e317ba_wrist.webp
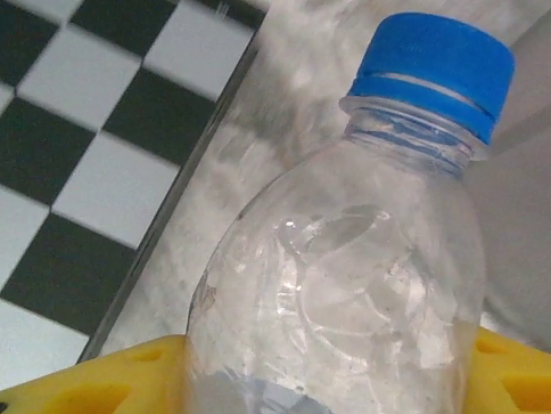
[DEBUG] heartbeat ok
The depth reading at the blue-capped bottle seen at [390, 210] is 7 centimetres.
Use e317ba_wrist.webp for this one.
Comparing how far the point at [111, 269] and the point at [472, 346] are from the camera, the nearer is the point at [472, 346].
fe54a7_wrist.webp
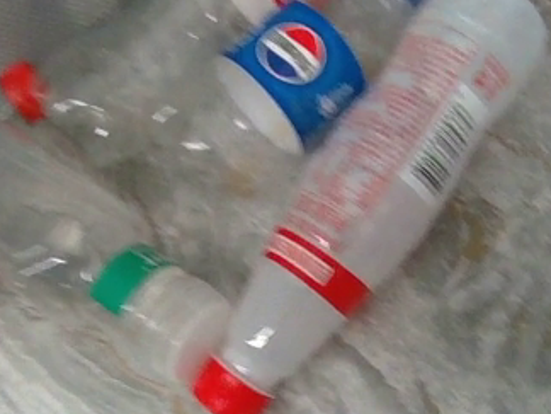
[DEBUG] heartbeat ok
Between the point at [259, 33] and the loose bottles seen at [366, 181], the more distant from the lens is the point at [259, 33].
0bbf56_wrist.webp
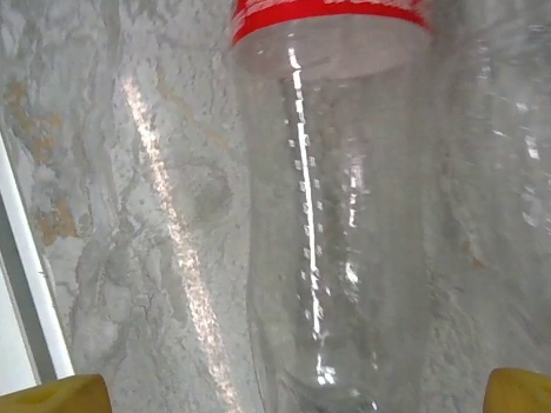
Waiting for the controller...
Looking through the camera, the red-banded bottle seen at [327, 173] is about 18 centimetres away.
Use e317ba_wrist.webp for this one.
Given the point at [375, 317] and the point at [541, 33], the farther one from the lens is the point at [541, 33].
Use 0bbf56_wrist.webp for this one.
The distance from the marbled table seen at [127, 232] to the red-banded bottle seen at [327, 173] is 9 centimetres.
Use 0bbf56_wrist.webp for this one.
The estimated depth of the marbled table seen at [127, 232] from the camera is 19 centimetres.
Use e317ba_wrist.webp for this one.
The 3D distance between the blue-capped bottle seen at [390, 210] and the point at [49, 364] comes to 17 centimetres.
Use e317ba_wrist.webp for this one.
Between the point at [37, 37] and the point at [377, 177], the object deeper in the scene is the point at [37, 37].
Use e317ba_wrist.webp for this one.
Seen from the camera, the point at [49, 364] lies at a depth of 18 centimetres.
